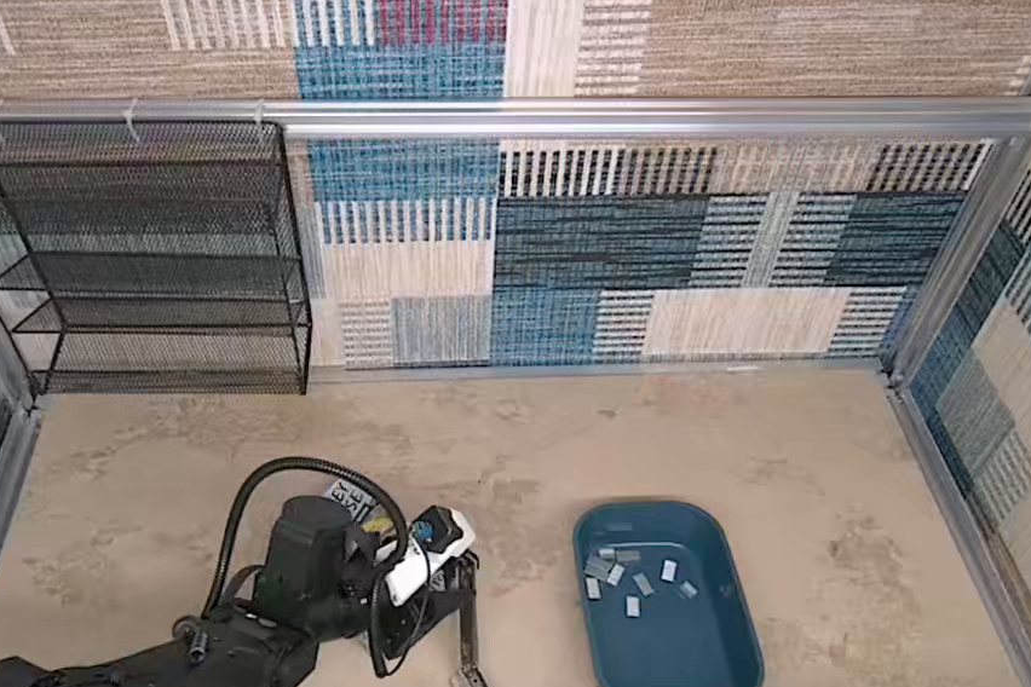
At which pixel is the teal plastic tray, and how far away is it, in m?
(673, 622), 0.979 m
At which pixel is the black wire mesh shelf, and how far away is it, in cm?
(121, 257), 112.6 cm
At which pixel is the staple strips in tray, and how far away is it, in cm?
(608, 564), 103.0 cm
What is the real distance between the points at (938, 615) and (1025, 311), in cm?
35.2
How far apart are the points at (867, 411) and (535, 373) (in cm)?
43.5
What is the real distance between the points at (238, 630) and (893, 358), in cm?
99.8
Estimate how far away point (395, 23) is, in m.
0.905
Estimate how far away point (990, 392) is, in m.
1.088
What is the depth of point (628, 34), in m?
0.921
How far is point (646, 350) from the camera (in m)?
1.258
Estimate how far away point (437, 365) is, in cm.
127.1
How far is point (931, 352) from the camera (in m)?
1.213
